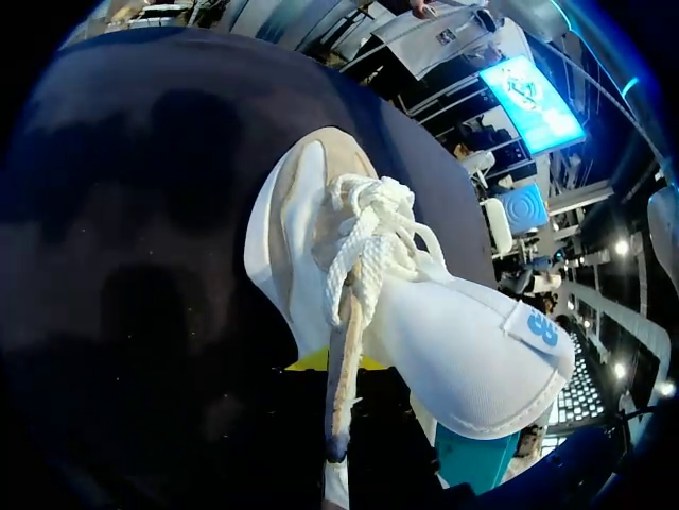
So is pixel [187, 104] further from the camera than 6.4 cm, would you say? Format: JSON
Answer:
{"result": true}
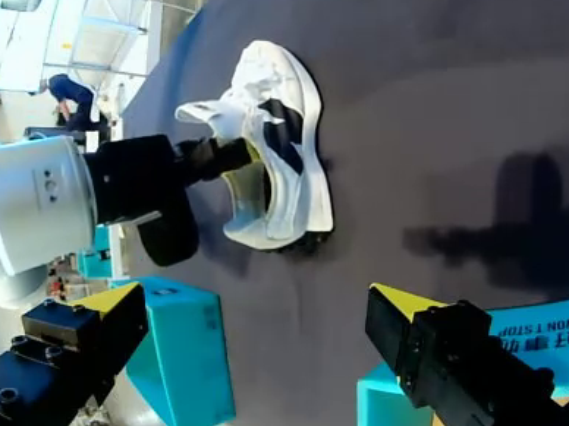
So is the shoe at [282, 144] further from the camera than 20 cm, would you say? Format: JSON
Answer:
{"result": true}
